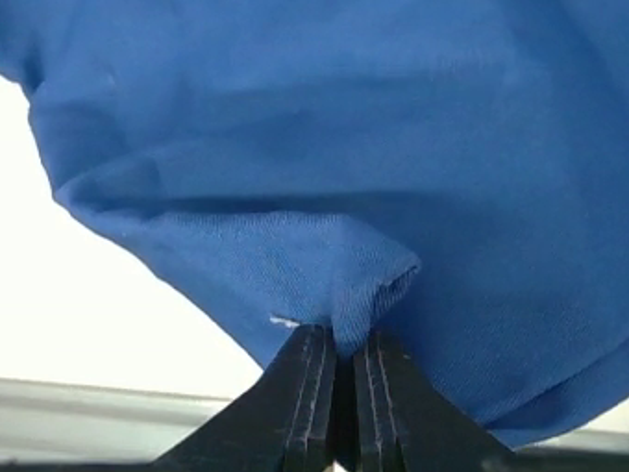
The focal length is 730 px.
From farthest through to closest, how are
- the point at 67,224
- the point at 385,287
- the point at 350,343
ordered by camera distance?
the point at 67,224 → the point at 385,287 → the point at 350,343

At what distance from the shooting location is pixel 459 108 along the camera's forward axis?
0.860 ft

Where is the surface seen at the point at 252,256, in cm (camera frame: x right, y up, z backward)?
(-1.4, -0.5, -17.0)

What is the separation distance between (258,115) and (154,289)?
0.395ft

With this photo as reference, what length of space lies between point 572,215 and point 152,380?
24.2 centimetres

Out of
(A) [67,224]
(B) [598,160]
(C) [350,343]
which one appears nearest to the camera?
(C) [350,343]

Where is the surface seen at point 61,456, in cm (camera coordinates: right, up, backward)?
(-14.9, -13.0, -43.4)

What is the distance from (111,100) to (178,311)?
11.5 cm

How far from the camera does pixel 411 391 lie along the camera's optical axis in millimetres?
101

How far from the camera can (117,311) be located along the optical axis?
1.244ft

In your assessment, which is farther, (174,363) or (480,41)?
(174,363)

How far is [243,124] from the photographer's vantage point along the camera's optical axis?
0.29 m

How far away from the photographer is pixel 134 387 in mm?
394

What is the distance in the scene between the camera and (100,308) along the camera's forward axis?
382mm

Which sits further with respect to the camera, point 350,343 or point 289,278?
point 289,278

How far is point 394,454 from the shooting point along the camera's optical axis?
8.0 centimetres

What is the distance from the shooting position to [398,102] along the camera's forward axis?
270 millimetres

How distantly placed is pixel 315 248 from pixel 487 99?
0.12 metres

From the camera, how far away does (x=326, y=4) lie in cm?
27.0

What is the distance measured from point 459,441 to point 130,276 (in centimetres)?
30.5

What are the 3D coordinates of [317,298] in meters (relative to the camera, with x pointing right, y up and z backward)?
(0.001, -0.013, -0.151)

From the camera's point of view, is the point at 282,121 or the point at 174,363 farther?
the point at 174,363

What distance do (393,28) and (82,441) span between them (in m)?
0.30
